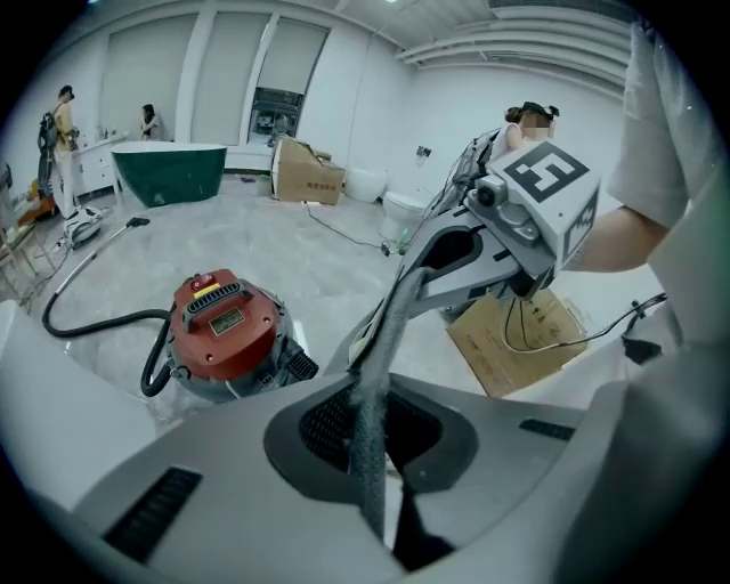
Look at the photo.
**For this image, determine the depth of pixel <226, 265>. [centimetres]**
about 85.7 cm

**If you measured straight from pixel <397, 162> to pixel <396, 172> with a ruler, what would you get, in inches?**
about 6.9 in

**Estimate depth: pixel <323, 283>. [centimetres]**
about 102.7 cm

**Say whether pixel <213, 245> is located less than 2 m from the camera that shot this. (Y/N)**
Y

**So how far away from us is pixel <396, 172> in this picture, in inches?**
about 94.2 in

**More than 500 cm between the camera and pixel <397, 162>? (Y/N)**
N

